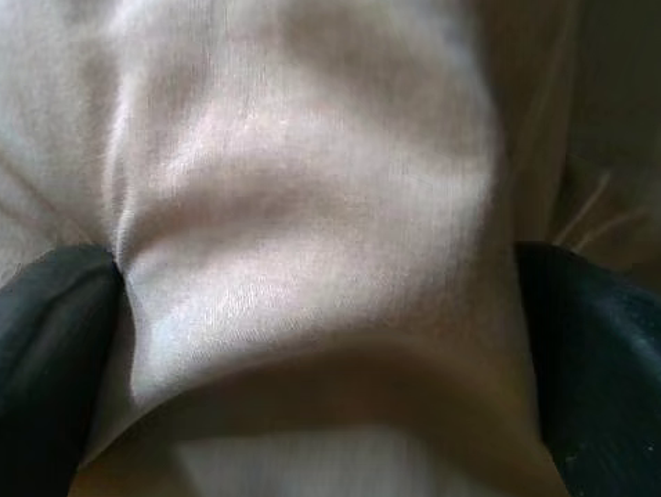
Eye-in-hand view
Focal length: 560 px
Pixel 486,283 is how far from the camera? Answer in mm.
Roughly 71 millimetres.

Assess if pixel 389,115 is at a larger distance from the camera than pixel 387,457.
Nope.

Tell me the distance from the viewpoint to pixel 555,302. Answer in mm.
Roughly 80 millimetres.

distance camera pixel 109,339
Answer in mm.
Roughly 86 millimetres.

